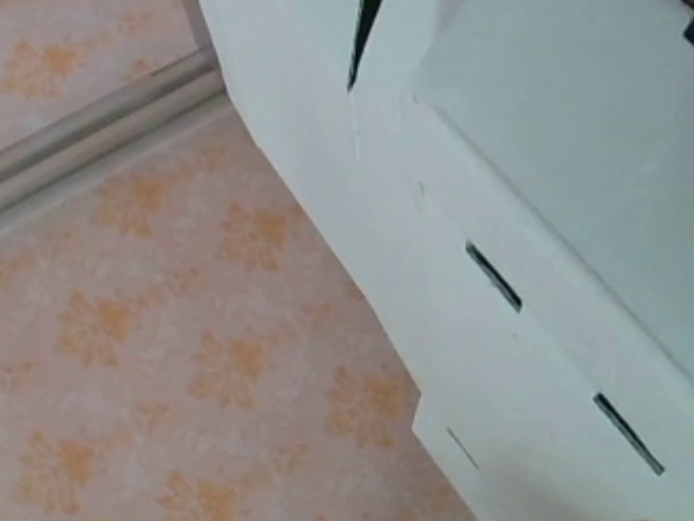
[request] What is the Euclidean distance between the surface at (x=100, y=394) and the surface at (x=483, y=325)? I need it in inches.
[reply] 15.3 inches
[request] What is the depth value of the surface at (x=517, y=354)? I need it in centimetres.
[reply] 20.3 centimetres
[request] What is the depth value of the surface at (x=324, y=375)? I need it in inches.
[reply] 21.4 inches
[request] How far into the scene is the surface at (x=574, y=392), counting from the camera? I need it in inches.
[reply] 7.2 inches
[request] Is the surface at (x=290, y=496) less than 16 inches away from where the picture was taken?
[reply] No
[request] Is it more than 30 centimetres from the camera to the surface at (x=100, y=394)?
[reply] Yes
